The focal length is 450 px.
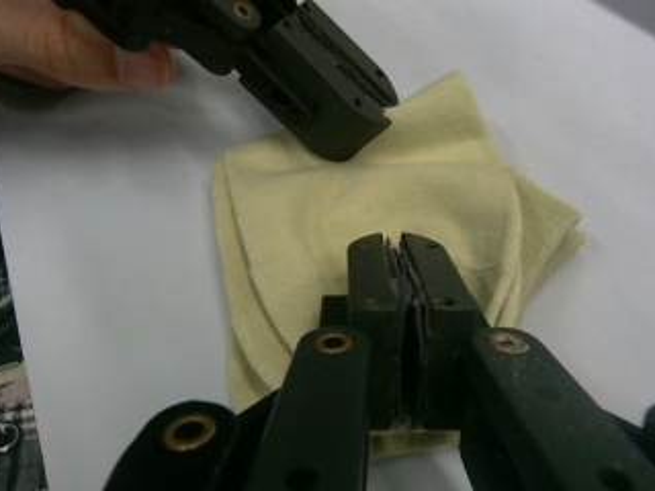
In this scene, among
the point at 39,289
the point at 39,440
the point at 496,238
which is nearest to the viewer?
the point at 496,238

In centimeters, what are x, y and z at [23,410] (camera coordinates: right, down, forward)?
(-11.7, 6.4, 17.7)

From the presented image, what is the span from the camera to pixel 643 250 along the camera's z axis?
0.389 feet

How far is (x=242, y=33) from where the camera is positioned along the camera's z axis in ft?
0.389

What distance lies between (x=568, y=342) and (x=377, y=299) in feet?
0.217

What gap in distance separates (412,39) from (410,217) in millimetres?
101

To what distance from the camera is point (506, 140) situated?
0.144 meters

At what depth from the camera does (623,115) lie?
142mm

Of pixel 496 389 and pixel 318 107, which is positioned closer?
pixel 496 389

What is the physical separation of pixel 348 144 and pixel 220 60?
1.72 inches

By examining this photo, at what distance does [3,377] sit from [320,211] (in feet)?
0.527

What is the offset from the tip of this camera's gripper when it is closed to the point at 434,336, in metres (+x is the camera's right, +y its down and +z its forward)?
(0.002, 0.006, -0.041)

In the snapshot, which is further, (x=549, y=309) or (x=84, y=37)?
(x=84, y=37)

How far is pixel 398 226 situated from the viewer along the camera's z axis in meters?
0.110

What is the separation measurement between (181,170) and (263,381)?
90mm

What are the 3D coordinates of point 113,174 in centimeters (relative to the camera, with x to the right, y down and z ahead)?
(-7.6, -2.5, 16.3)

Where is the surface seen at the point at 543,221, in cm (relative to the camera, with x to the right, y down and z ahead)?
(5.7, -0.6, 11.4)

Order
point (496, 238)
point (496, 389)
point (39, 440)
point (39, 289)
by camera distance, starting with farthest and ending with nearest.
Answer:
point (39, 289) → point (39, 440) → point (496, 238) → point (496, 389)

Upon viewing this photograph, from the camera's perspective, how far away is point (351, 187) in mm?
118

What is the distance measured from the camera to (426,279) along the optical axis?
0.080 m

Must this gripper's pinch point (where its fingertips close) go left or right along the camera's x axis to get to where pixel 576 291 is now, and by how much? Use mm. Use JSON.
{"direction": "right", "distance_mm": 52}

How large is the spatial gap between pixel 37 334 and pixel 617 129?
19.2cm

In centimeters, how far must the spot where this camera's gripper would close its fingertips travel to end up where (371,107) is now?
5.1

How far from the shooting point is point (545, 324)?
0.372 ft

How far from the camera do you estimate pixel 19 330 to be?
13.7 cm

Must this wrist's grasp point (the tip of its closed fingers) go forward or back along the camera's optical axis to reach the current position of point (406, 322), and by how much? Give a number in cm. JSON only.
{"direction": "back", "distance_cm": 3.6}
